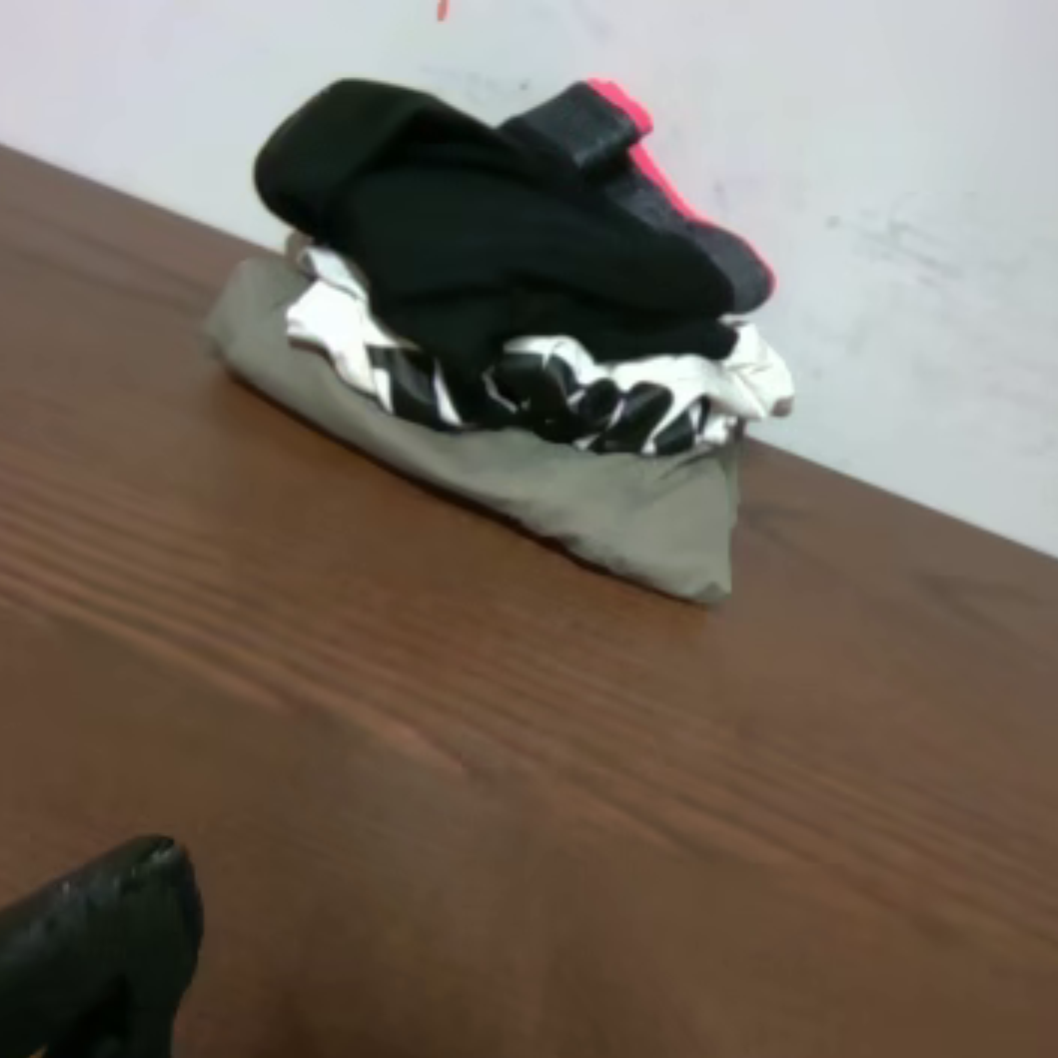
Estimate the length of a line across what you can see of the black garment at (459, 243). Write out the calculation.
Physical span ≈ 19.0 cm
Edge pixels: (281, 126), (634, 358)
Apparent span = √((634 − 281)² + (358 − 126)²) = 422 px
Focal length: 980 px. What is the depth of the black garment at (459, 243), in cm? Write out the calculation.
Distance = focal length × physical span ÷ apparent span = 980 × 19.0 ÷ 422 = 44.1 cm
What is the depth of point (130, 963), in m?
0.084
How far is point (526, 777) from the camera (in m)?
0.326
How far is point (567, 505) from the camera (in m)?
0.430
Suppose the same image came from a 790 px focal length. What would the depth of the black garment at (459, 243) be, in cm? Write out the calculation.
Distance = focal length × physical span ÷ apparent span = 790 × 19.0 ÷ 422 = 35.6 cm
